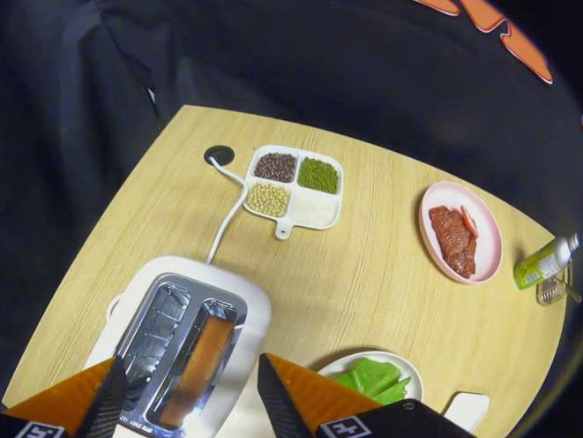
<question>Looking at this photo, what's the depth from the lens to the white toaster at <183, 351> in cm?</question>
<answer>18.8 centimetres</answer>
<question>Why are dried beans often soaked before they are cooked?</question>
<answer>To soften them and shorten the cooking time</answer>
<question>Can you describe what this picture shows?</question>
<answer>A gripper with orange and black fingers is over a light wooden table holding a white toaster, a divided dish of beans, a pink dish of reddish meat, a plate of green leaves and a green bottle.</answer>
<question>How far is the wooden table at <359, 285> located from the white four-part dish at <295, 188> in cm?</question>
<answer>19.7 centimetres</answer>
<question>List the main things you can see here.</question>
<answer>Toaster, bread, divided dish, pink dish of meat, leafy greens, green bottle, gripper fingers</answer>
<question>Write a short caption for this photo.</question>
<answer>Toaster and food on a wooden table</answer>
